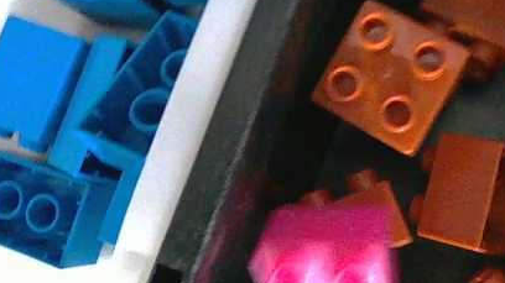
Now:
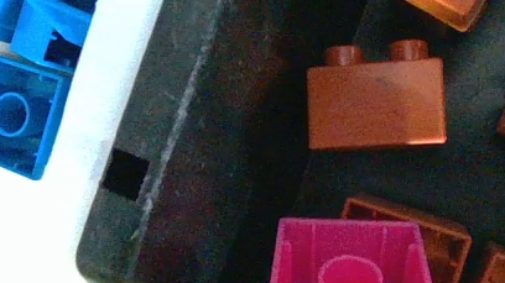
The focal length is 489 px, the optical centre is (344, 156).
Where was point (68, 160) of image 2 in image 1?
[122, 270]
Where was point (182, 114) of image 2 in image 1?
[207, 239]
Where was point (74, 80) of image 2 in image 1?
[128, 213]
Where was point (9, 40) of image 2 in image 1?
[44, 152]
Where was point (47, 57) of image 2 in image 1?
[81, 170]
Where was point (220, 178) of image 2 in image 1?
[229, 278]
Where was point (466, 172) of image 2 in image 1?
[420, 259]
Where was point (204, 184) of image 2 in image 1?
out of view
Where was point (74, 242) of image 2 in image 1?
out of view
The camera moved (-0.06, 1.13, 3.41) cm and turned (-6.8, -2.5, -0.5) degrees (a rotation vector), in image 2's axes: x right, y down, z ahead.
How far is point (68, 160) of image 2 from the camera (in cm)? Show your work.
Match in image 1: (122, 270)
Lens distortion: small
Without the rotation = (122, 270) rotated by (6.8, 2.5, 0.5) degrees = (151, 207)
Disparity in x = 151 - 68 = 83 px
Pixels from centre = 151 - 344 = -193 px
Depth = (focal length * move right - pixels from centre * move ahead) / disparity = (489 * (-0.06) - (-193) * 3.41) / 83 = (-29.34 - (-658.13)) / 83 = 628.79 / 83 = 7.6 cm
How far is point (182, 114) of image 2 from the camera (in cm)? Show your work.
Match in image 1: (207, 239)
Lens distortion: small
Without the rotation = (207, 239) rotated by (6.8, 2.5, 0.5) degrees = (231, 179)
Disparity in y = 179 - 114 = 65 px
Pixels from centre = 179 - 156 = 23 px
Depth = (focal length * move down - pixels from centre * move ahead) / disparity = (489 * 1.13 - 23 * 3.41) / 65 = (552.57 - 78.43) / 65 = 474.14 / 65 = 7.3 cm
